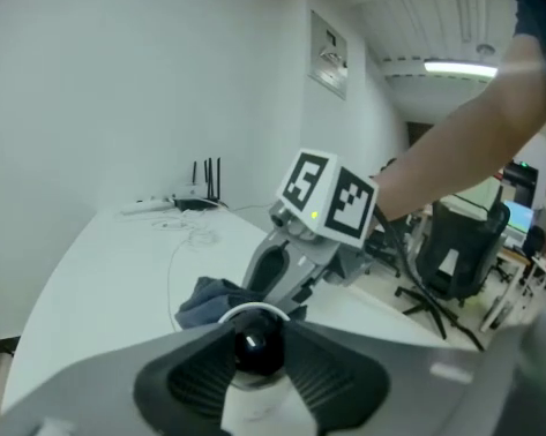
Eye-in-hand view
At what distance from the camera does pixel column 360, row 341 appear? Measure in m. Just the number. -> 0.072
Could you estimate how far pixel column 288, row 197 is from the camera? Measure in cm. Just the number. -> 17.1
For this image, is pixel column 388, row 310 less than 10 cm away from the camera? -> No
